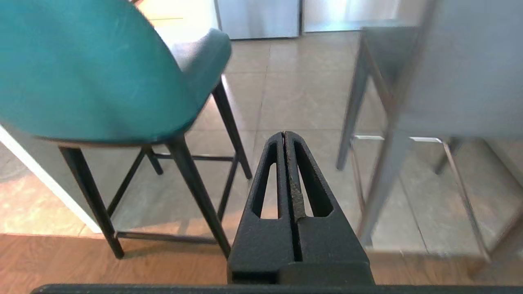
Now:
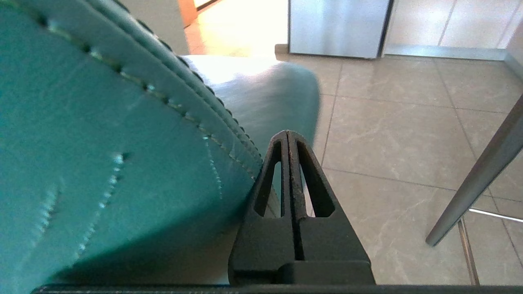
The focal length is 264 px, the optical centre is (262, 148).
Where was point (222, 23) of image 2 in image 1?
hidden
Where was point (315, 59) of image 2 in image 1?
[246, 42]
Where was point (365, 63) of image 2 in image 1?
[289, 42]
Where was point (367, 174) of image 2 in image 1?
[294, 129]
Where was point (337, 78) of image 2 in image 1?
[266, 57]
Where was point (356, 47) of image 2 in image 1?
[279, 28]
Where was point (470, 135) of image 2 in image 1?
[370, 89]
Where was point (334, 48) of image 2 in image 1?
[261, 30]
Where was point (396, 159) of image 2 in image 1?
[315, 115]
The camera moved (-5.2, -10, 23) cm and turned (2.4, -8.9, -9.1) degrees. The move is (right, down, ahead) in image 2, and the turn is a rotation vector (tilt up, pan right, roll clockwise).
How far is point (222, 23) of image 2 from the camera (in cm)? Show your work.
Same point in image 1: hidden, so can't triangulate
Depth by eye: about 271.0 cm
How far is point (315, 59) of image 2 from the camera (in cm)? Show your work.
Same point in image 1: (246, 42)
Lens distortion: small
With the camera's turn undone = (246, 42) rotated by (-2.4, 8.9, 9.1) degrees = (303, 56)
Shift in x = 303 - 315 = -12 px
Pixels from centre = 303 - 262 = 41 px
Depth = (focal length * move right - pixels from centre * move ahead) / shift = (264 * (-5.2) - 41 * 23) / (-12) = (-1372.8 - 943) / (-12) = -2315.8 / (-12) = 193.0 cm
